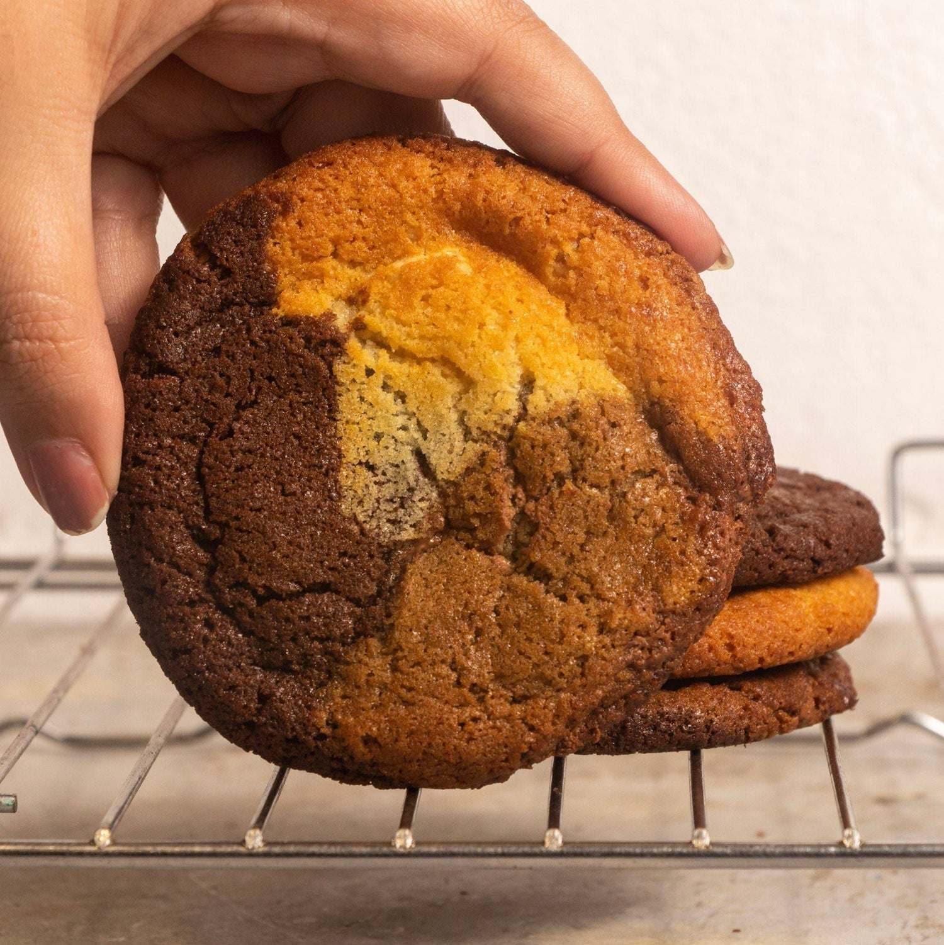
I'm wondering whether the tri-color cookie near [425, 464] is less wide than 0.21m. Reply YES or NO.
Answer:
YES
